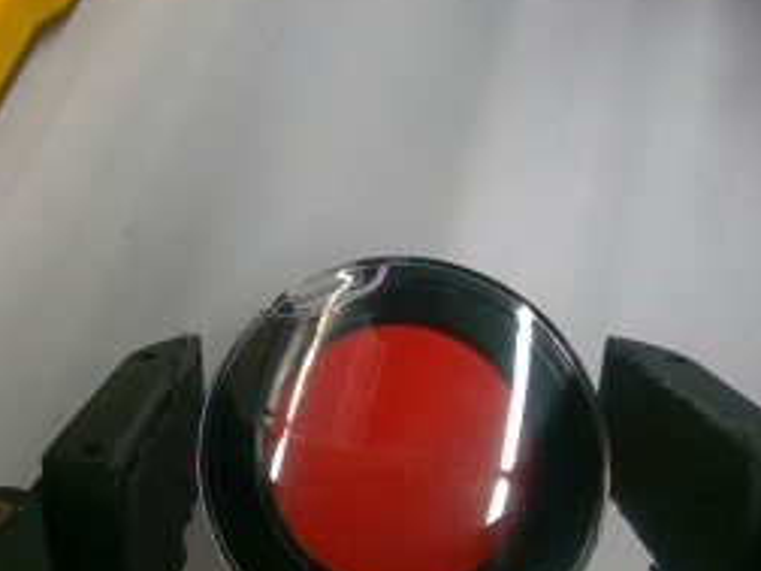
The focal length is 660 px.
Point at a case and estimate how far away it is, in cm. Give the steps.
Location: (403, 463)
Endpoints: (220, 372), (585, 554)
Span in the image = √((585 − 220)² + (554 − 372)²) = 408 px
Physical span ≈ 5.1 cm
Distance = focal length × physical span / span in the image = 660 × 5.1 / 408 = 8.2 cm
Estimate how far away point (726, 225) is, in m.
0.180
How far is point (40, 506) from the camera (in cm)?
6.6
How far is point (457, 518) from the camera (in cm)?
8.2
